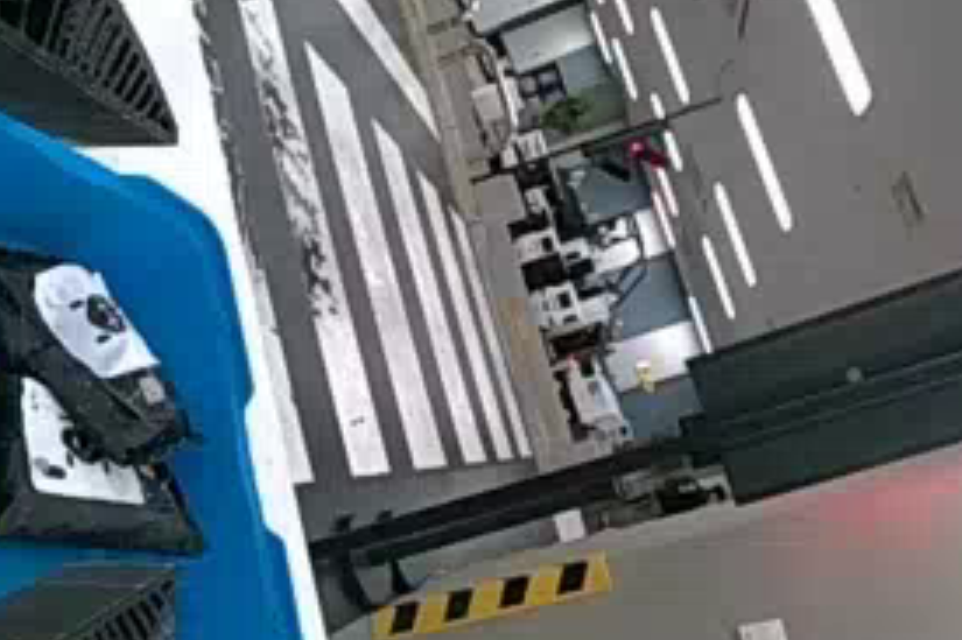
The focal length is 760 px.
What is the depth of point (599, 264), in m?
10.191
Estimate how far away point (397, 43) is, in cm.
652.9
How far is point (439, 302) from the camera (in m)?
4.939
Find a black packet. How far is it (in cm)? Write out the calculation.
Location: (61, 337)
Endpoints: (2, 250), (148, 464)
Size in pixels = sqrt((148 - 2)^2 + (464 - 250)^2) = 259 px
Physical size: about 12.6 cm
Depth = focal length * physical size / size in pixels = 760 * 12.6 / 259 = 37.0 cm
